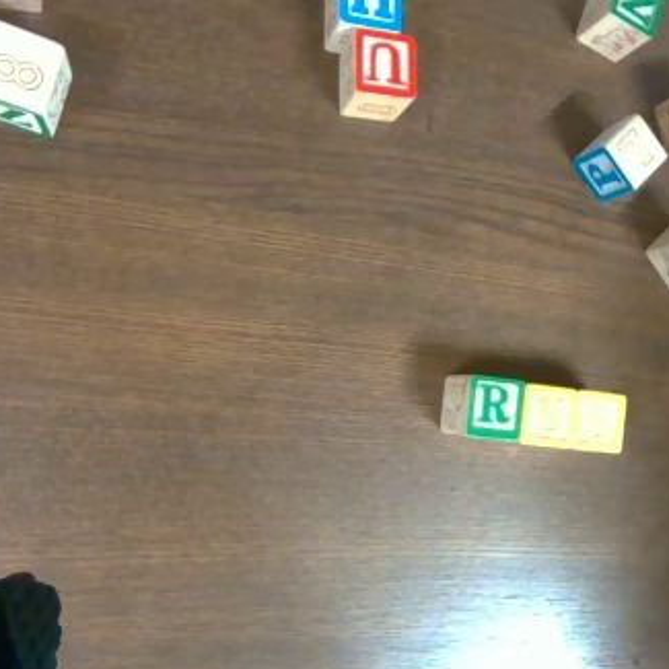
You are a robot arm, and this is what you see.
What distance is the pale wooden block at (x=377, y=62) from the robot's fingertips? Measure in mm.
277 millimetres
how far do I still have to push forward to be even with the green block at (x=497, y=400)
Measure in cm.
21.7 centimetres
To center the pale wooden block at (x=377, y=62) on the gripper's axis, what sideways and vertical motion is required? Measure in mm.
3 millimetres left and 65 millimetres up
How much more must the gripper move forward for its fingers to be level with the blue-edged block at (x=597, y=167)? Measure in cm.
30.5 centimetres
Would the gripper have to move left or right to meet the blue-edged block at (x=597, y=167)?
right
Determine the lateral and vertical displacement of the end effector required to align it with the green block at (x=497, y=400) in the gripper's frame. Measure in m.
0.055 metres right and 0.084 metres down
